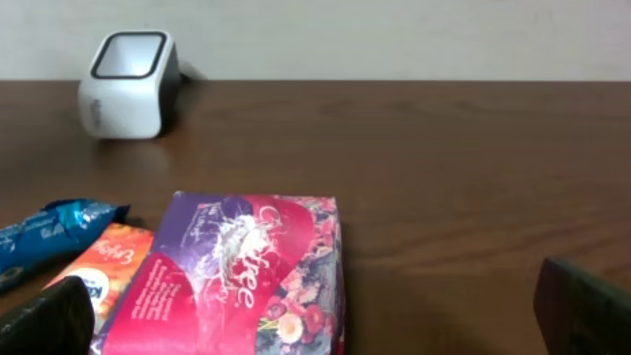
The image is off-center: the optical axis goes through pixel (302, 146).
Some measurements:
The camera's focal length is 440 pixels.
### Starting at the gripper's fingertips, how far do you go along each camera axis (x right, y down, z forward) to get to the red-and-purple snack packet? Answer in cm as x, y, z.
[-3.7, 5.2, 12.3]

